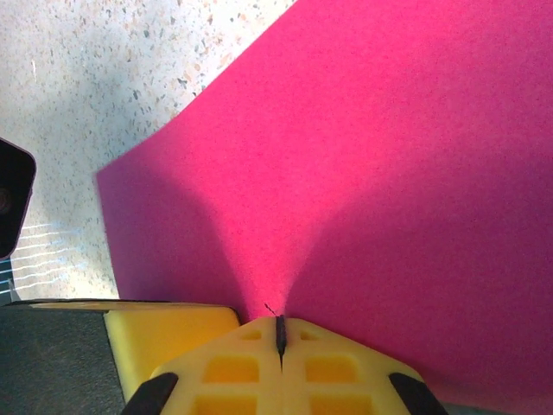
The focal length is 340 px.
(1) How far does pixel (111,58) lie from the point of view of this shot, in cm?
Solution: 16.3 cm.
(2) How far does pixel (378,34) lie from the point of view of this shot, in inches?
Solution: 2.7 in.
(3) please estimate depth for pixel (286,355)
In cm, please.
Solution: 7.0 cm.
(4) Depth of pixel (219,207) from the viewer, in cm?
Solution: 11.5 cm.
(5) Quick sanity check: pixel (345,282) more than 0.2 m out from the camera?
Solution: No.
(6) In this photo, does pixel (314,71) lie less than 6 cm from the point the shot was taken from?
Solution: No.
